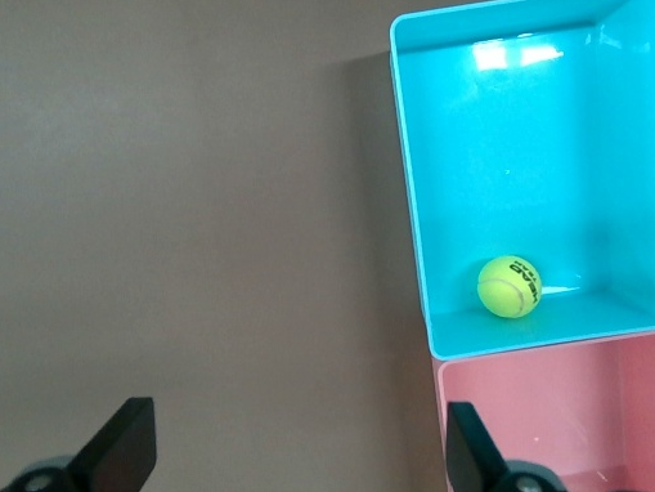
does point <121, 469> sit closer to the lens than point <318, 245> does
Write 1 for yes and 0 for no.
1
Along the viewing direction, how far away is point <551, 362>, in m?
0.584
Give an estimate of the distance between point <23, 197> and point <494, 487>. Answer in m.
0.598
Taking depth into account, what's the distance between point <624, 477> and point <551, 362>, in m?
0.182
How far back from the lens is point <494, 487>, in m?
0.109
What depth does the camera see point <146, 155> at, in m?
0.548
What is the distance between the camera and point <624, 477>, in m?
0.610
